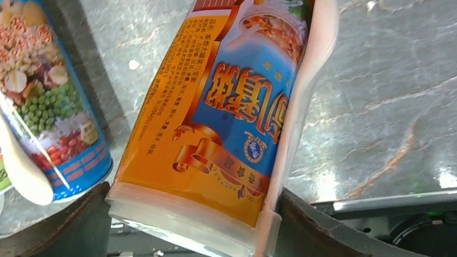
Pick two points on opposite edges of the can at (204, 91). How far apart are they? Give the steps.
Actual span ≈ 5.5 cm
Edges: (153, 79), (285, 112)
Span in the image = √((285 − 153)² + (112 − 79)²) = 136 px
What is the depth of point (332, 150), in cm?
25.2
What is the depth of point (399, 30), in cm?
20.0
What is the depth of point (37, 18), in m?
0.192
